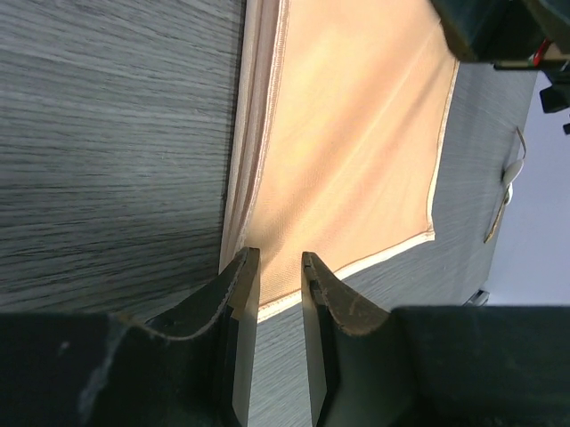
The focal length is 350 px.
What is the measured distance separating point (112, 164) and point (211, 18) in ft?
0.195

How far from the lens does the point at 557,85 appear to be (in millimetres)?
295

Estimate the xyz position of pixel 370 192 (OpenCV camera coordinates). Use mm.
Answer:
(55, -15, 231)

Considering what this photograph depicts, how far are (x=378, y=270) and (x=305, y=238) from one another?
0.363 ft

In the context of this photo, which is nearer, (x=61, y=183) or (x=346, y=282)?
(x=61, y=183)

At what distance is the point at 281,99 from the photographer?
0.149 metres

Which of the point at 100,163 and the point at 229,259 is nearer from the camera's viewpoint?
the point at 100,163

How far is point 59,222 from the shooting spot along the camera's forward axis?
9.6cm

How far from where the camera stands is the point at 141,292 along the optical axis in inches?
4.70

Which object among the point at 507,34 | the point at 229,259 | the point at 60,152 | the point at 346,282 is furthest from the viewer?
the point at 507,34

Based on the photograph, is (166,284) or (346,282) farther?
(346,282)

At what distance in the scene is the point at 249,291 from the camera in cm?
10.4

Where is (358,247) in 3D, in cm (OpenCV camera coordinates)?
(4.9, 2.2, 23.6)

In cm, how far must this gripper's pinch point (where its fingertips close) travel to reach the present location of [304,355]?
9.3

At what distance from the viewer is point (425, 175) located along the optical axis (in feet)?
0.987

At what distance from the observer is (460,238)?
0.456 metres

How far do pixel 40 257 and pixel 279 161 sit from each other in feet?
0.316

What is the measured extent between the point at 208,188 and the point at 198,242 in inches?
0.83

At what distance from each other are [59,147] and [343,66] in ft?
0.447

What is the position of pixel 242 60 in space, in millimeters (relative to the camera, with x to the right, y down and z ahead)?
(-16, -58, 130)

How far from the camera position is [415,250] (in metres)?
0.327

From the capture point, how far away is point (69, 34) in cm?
8.8

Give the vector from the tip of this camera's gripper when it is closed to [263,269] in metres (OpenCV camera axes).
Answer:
(-0.007, 0.007, 0.016)

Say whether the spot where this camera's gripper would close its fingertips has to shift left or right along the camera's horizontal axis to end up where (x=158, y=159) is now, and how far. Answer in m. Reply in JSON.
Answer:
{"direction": "left", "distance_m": 0.038}

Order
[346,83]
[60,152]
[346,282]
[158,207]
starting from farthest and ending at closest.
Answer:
[346,282]
[346,83]
[158,207]
[60,152]

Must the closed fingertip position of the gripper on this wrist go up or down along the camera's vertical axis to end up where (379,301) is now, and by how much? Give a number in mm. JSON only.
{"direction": "down", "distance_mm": 53}
